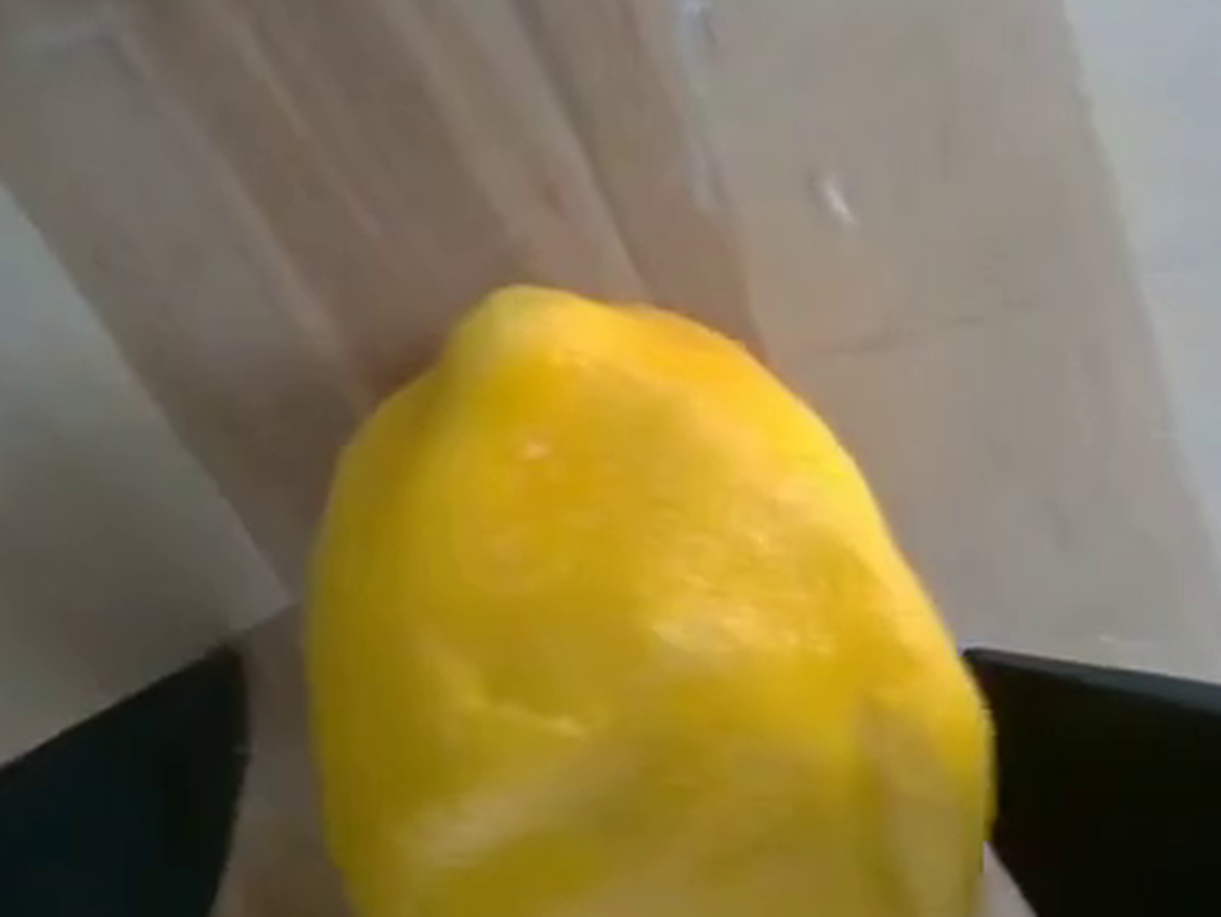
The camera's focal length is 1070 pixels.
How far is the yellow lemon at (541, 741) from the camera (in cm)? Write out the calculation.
True size ≈ 4.8 cm
Edges: (334, 855), (896, 548)
Size in the image = √((896 - 334)² + (855 - 548)²) = 640 px
Depth = focal length × true size / size in the image = 1070 × 4.8 / 640 = 8.0 cm
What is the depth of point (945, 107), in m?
0.10
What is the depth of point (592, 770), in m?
0.07
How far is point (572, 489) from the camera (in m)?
0.08
